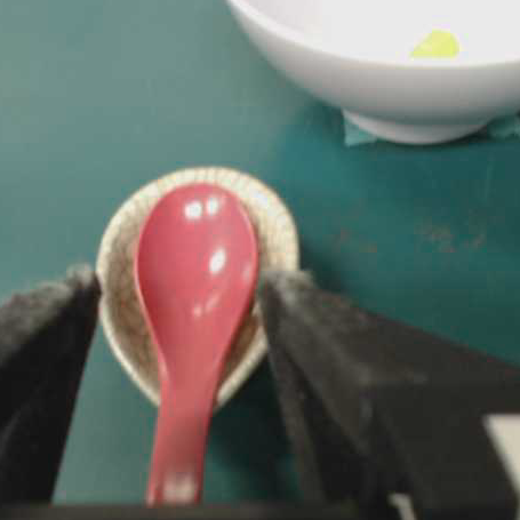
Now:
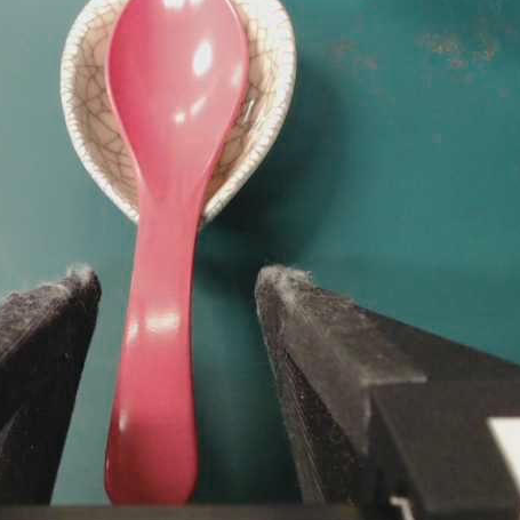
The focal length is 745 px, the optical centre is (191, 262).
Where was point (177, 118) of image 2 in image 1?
[195, 311]
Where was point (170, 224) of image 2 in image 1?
[187, 408]
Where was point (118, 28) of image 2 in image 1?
[146, 230]
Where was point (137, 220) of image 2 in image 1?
[159, 403]
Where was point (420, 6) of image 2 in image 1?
[413, 199]
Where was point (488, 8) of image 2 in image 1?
[475, 200]
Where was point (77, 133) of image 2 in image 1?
[109, 323]
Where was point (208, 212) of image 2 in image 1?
[221, 397]
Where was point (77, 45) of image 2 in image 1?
[111, 244]
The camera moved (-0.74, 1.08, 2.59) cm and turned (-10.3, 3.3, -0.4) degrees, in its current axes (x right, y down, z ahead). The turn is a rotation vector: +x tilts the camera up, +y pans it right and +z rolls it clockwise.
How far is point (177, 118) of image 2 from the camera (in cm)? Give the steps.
Match in image 1: (195, 311)
Lens distortion: small
With the camera's turn undone = (195, 311) rotated by (10.3, -3.3, 0.4) degrees = (152, 176)
Disparity in y = 176 - 118 = 58 px
Pixels from centre = 176 - 262 = -86 px
Depth = (focal length * move down - pixels from centre * move ahead) / disparity = (745 * 1.08 - (-86) * 2.59) / 58 = (804.6 - (-222.74)) / 58 = 1027.34 / 58 = 17.7 cm
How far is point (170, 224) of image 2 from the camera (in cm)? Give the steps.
Match in image 1: (187, 408)
Lens distortion: small
With the camera's turn undone = (187, 408) rotated by (10.3, -3.3, 0.4) degrees = (144, 272)
Disparity in y = 272 - 224 = 48 px
Pixels from centre = 272 - 262 = 10 px
Depth = (focal length * move down - pixels from centre * move ahead) / disparity = (745 * 1.08 - 10 * 2.59) / 48 = (804.6 - 25.9) / 48 = 778.7 / 48 = 16.2 cm
